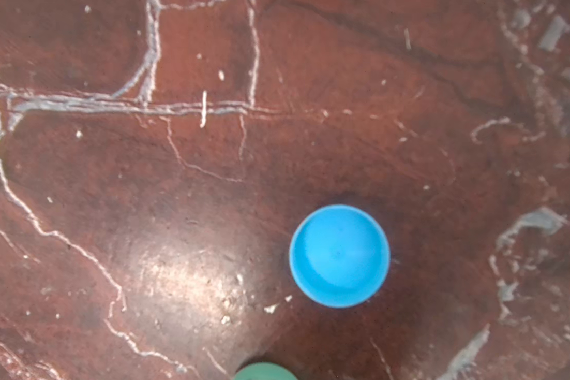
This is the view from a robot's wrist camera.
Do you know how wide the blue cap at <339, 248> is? about 1.1 inches
